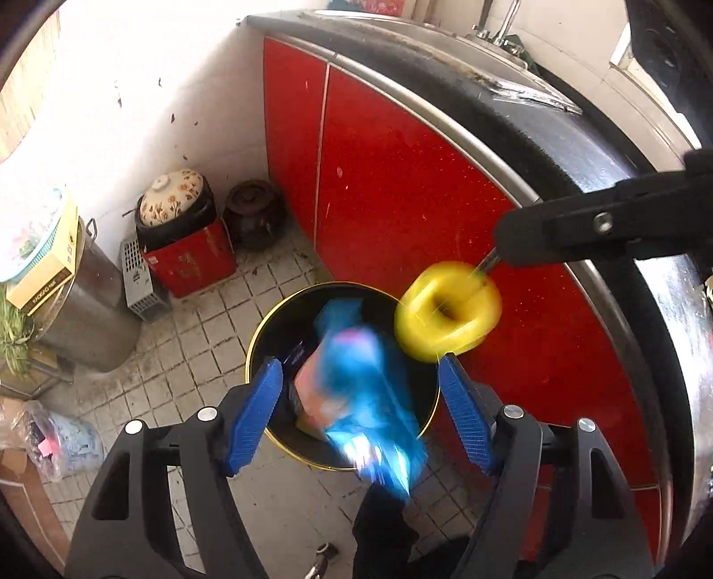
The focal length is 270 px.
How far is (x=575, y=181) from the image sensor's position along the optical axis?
133 mm

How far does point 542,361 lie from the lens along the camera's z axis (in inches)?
9.94

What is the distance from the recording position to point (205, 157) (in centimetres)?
71.5

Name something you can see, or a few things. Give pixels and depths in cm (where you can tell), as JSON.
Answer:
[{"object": "spool", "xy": [448, 318]}, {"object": "black bin", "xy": [268, 328], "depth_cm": 33.7}, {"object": "blue snack wrapper", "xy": [363, 395]}, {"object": "red cabinet", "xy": [401, 188], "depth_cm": 35.4}]

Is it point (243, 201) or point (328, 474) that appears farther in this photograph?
point (243, 201)

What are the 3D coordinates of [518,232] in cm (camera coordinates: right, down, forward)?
(5.1, -1.8, 7.5)

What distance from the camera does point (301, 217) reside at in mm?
797

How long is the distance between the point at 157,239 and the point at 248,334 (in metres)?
0.404

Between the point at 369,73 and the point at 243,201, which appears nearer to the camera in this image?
the point at 369,73

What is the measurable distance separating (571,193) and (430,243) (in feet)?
0.747

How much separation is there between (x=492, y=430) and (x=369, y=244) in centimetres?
46.4

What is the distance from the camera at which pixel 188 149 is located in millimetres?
651

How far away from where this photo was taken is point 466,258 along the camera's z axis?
31.0 centimetres

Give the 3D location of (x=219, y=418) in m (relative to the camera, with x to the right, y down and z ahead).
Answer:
(-0.044, 0.041, 0.072)

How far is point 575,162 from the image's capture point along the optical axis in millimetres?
150

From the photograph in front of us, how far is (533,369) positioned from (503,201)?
198 mm

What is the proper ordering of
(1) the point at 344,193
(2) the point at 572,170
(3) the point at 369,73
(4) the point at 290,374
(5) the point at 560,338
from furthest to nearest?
(1) the point at 344,193
(4) the point at 290,374
(3) the point at 369,73
(5) the point at 560,338
(2) the point at 572,170

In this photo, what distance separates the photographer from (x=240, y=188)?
822 millimetres
